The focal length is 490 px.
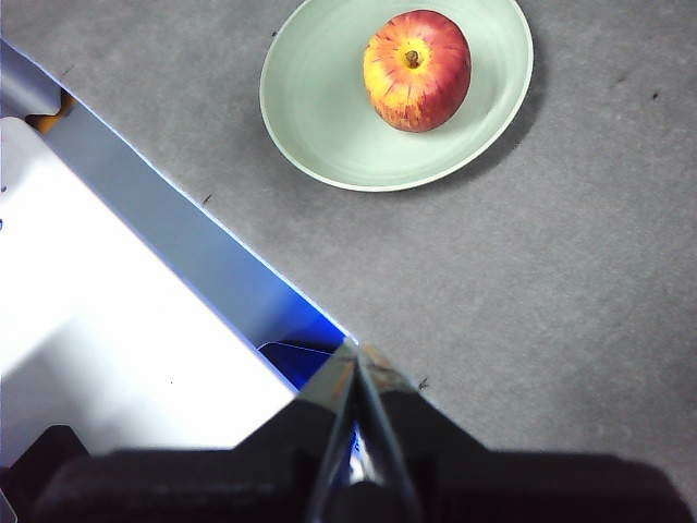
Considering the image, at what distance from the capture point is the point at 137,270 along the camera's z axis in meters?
0.38

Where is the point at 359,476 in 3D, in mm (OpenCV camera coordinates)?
(1, 59, 135)

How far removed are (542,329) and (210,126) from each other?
0.991ft

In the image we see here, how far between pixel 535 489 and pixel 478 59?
37.2 centimetres

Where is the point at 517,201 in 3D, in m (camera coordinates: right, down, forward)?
(0.108, -0.040, 0.332)

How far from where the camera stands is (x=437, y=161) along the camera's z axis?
0.35 m

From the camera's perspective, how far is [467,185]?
34.4cm

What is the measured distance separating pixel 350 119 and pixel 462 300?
167mm

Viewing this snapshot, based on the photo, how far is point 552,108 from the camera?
0.35 meters

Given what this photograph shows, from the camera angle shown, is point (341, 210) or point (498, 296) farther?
point (341, 210)

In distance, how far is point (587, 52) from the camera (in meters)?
0.35

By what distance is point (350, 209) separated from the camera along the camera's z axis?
14.15 inches

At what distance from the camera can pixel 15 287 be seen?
40.4 cm

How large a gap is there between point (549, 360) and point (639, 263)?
82 millimetres

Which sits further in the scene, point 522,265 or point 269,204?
point 269,204

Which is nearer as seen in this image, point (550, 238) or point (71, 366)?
point (550, 238)

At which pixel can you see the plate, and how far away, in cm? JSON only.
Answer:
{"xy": [328, 121], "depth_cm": 38.8}

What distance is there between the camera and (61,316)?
385 mm
